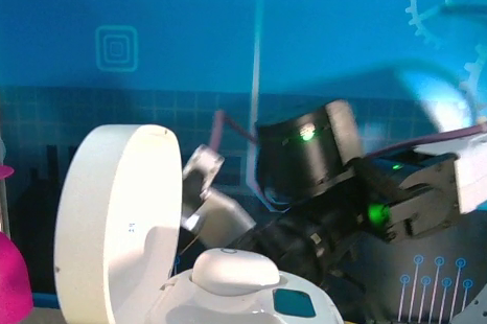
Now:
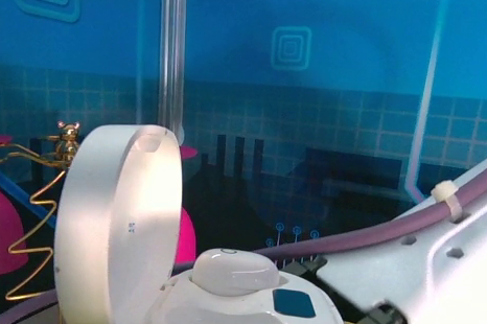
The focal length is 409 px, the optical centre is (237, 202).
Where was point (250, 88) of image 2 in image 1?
[77, 92]
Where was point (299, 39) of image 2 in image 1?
[124, 39]
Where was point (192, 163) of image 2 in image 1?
[19, 180]
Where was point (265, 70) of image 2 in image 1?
[92, 72]
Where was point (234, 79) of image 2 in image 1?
[58, 83]
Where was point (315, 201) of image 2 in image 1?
hidden
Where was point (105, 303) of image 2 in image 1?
on the gripper
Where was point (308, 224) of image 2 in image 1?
hidden
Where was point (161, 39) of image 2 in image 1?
out of view
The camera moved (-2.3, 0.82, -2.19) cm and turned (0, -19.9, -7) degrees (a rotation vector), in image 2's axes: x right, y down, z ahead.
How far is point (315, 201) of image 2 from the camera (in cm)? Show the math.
In image 1: hidden, so can't triangulate
Depth by eye: about 78.5 cm
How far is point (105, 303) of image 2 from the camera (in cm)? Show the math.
In image 1: it moves with the camera, so can't triangulate
Depth by eye: about 6.2 cm
